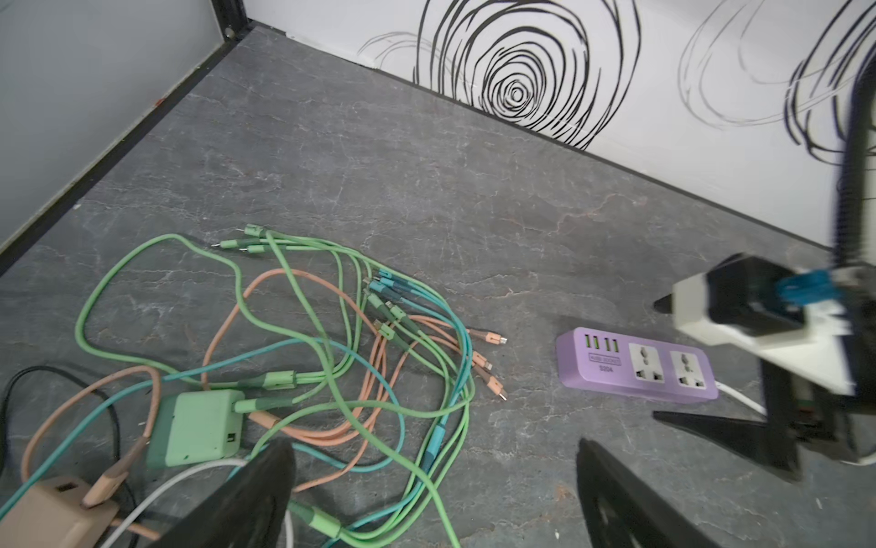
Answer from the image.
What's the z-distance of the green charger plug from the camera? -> Approx. 8 in
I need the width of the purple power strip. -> Approx. 2 in
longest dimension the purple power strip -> Approx. 6 in
